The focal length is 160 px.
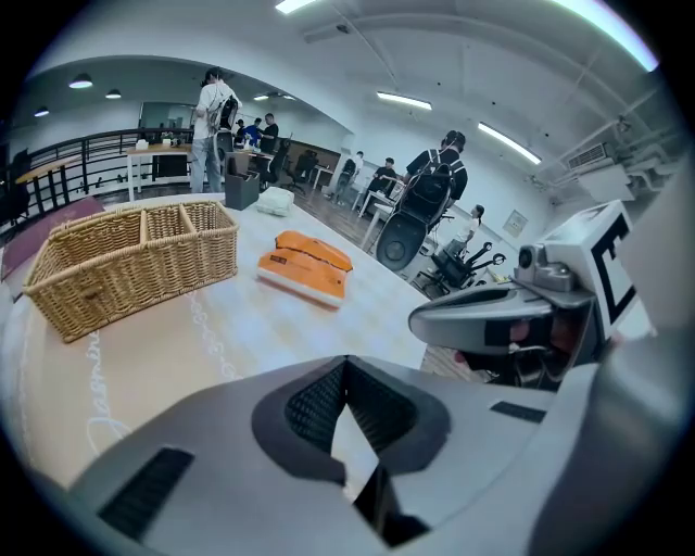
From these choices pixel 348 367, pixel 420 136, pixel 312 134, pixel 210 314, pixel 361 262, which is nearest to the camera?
pixel 348 367

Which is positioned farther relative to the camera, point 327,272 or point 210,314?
point 327,272

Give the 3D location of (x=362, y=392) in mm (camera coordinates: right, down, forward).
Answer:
(9, 67, 83)

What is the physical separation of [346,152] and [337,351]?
226.05 inches

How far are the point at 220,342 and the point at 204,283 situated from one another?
0.103 meters

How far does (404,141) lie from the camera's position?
343.6cm

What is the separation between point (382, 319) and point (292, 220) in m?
0.424

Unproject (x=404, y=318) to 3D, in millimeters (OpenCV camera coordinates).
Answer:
(127, 92, 345)

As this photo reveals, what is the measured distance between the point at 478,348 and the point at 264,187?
12.047ft

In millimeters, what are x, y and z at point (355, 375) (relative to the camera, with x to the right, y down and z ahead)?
(5, 61, 93)

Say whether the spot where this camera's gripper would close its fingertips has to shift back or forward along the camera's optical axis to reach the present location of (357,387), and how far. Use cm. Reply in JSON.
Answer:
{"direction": "back", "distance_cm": 2.2}

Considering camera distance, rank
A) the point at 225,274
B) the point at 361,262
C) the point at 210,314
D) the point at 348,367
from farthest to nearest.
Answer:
the point at 361,262 > the point at 225,274 > the point at 210,314 > the point at 348,367

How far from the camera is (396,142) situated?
3541 millimetres

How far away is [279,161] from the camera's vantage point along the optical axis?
248.9cm

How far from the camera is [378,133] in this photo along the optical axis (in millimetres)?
3672

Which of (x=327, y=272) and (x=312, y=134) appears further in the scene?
(x=312, y=134)

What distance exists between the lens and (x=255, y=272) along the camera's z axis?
0.909 feet

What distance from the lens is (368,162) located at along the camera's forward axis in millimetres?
4080

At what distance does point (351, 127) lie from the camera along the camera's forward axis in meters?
3.808

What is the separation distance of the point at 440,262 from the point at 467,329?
8.990ft

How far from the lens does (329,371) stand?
0.084 m

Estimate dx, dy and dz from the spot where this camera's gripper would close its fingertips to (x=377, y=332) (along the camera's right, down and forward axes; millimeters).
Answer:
(46, 46, 171)

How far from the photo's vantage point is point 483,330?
8.5 centimetres

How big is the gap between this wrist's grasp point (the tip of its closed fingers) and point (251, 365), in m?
0.137

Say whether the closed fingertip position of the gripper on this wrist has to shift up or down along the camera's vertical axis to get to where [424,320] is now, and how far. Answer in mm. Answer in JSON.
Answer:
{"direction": "up", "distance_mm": 19}

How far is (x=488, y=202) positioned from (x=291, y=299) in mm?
4501

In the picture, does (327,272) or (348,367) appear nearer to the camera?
(348,367)
